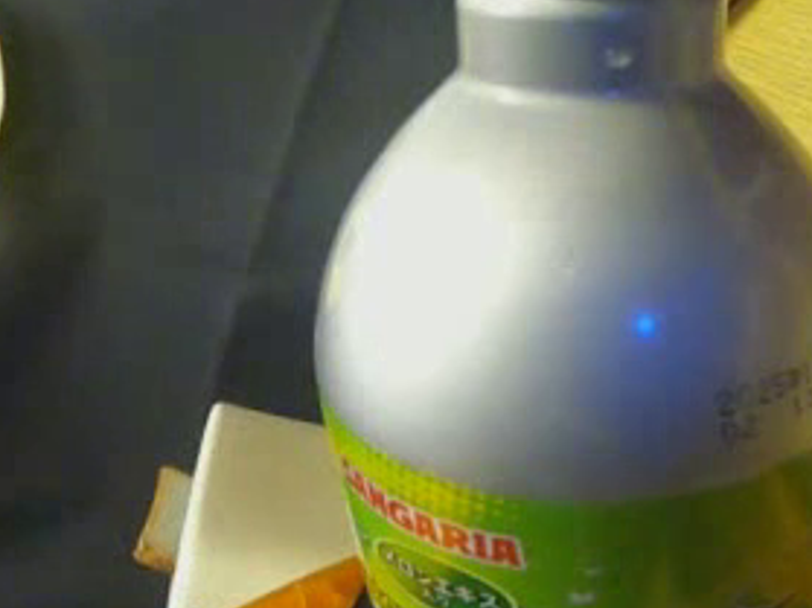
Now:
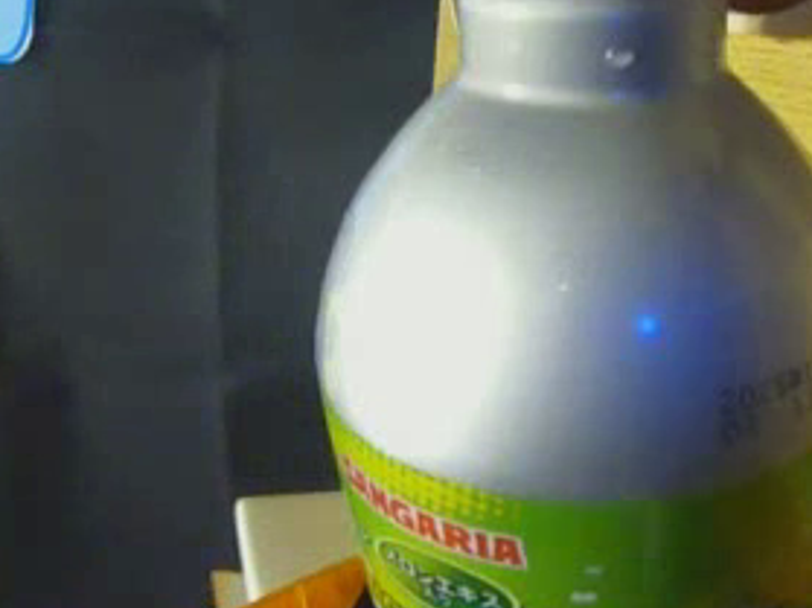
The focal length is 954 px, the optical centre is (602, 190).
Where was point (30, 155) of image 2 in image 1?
[133, 10]
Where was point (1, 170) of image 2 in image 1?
[101, 16]
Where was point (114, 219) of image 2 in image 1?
[193, 99]
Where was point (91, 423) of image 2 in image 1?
[96, 290]
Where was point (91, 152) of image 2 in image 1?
[194, 28]
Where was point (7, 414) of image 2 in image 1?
[22, 252]
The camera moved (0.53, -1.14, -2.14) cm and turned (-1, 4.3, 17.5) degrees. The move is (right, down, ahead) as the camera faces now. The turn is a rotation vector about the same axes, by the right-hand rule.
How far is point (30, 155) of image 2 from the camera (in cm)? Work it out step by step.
Match in image 1: (133, 10)
Lens distortion: too large to triangulate
Estimated depth ≈ 66.5 cm
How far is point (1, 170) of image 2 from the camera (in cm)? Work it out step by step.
Match in image 1: (101, 16)
Lens distortion: too large to triangulate
Estimated depth ≈ 65.8 cm
